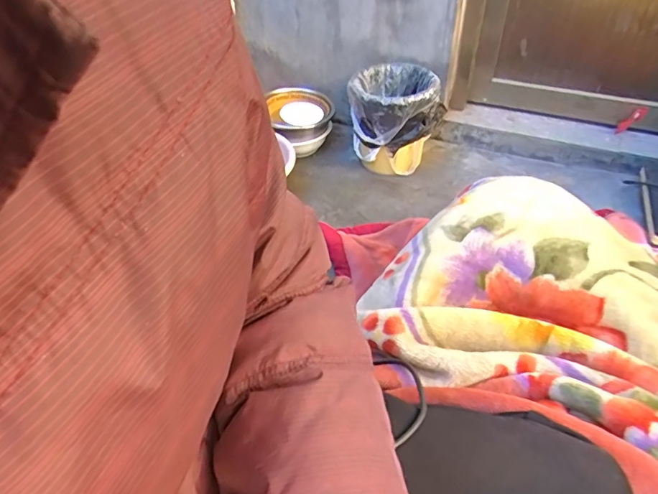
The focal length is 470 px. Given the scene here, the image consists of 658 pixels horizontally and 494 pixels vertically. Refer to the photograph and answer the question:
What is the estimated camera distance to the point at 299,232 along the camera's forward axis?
11.86 inches

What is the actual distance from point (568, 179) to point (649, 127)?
0.278 m

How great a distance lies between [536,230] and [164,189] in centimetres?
65.3

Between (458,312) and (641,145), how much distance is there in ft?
3.287

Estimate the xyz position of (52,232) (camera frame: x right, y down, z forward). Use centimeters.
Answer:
(-6.4, -0.3, 10.8)

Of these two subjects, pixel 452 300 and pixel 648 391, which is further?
pixel 452 300

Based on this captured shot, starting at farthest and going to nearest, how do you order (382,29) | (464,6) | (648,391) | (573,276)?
(382,29) > (464,6) > (573,276) > (648,391)

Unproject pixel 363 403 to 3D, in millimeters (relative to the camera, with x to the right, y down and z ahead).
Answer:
(18, 85, 252)

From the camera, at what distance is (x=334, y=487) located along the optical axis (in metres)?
0.215

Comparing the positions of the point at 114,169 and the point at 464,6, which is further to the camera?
the point at 464,6

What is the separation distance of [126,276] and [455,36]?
1.225 m

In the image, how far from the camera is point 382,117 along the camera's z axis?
113.5 centimetres

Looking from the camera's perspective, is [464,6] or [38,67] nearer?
[38,67]

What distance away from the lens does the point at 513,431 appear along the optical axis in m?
0.377

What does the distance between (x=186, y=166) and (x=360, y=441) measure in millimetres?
169

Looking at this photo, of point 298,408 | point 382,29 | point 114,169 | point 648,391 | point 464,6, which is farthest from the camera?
point 382,29

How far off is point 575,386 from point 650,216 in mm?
785

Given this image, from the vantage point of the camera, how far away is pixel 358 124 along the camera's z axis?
47.16 inches

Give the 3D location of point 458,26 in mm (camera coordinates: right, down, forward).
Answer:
(321, -546, 1156)

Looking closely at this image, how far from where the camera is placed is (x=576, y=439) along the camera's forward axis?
383 mm

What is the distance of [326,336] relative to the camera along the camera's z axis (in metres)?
0.278

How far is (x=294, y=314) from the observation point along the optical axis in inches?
11.05

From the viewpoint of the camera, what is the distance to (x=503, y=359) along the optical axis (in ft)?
1.966
